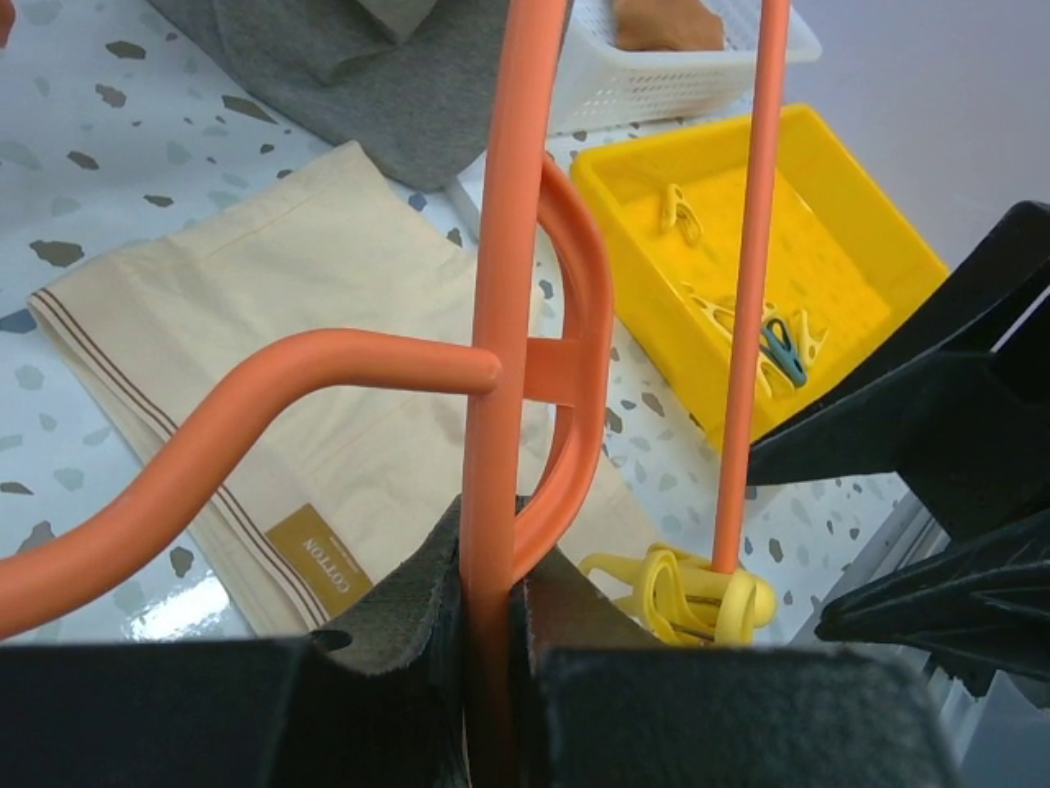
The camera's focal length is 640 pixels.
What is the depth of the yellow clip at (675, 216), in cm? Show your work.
Physical span ≈ 4.4 cm
Edges: (665, 198), (691, 246)
Span in pixels = sqrt((691 - 665)^2 + (246 - 198)^2) = 55 px
Distance = focal length * physical span / span in pixels = 640 * 4.4 / 55 = 51.2 cm
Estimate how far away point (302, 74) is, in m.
0.378
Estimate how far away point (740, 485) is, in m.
0.165
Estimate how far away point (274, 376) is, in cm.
7.0
